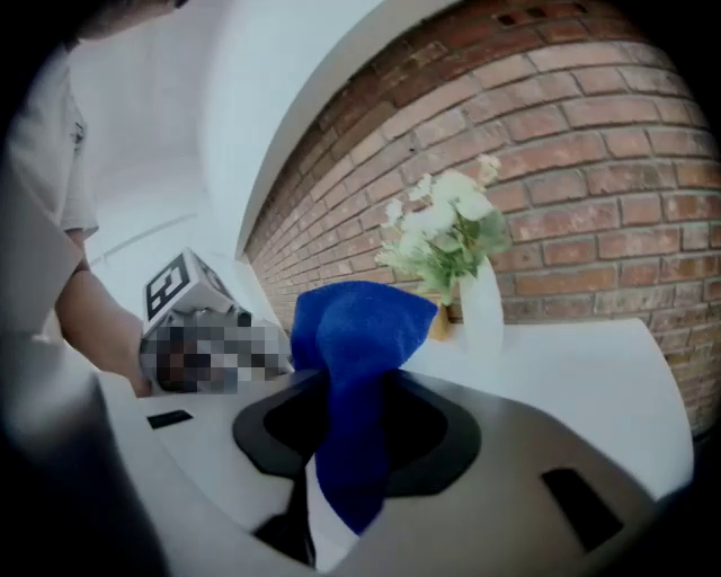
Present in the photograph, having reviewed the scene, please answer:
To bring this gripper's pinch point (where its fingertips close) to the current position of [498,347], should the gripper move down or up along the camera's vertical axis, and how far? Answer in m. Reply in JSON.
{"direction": "down", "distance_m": 0.062}

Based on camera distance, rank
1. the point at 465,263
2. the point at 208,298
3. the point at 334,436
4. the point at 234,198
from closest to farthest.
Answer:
the point at 334,436, the point at 208,298, the point at 465,263, the point at 234,198

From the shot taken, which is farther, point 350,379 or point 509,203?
point 509,203

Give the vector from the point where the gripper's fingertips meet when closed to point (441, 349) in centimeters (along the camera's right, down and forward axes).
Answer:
(19.6, 9.3, 25.7)

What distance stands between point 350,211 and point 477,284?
0.42 meters

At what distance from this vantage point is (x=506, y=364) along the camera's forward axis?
9.66 inches

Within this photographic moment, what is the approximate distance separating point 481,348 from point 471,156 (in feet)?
1.23

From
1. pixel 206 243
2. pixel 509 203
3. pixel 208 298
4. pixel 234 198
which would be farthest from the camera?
pixel 206 243

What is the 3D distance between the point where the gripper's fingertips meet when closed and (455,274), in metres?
0.22

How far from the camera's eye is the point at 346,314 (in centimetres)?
10.0

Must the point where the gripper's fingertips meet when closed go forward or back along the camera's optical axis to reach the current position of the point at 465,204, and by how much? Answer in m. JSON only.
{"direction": "forward", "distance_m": 0.060}

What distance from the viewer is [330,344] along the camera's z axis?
0.10 meters

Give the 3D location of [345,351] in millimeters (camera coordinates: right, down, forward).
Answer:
(-8, 35, 91)

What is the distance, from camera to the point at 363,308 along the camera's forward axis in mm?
101

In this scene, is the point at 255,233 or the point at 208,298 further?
the point at 255,233

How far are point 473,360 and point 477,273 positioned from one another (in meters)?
0.20

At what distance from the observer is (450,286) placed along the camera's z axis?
219mm

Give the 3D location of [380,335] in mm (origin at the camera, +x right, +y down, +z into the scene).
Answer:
(12, 27, 95)

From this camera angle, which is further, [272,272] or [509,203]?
[272,272]

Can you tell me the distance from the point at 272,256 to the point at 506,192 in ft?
4.21

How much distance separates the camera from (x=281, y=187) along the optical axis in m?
0.70

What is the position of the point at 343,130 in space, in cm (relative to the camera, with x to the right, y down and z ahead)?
(-4.8, -45.1, 38.4)

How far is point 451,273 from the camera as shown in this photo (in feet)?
0.72

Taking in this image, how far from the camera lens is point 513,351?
0.26 meters

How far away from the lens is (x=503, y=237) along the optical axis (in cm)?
17.7

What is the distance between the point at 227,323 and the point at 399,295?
151mm

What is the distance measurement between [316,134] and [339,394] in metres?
0.69
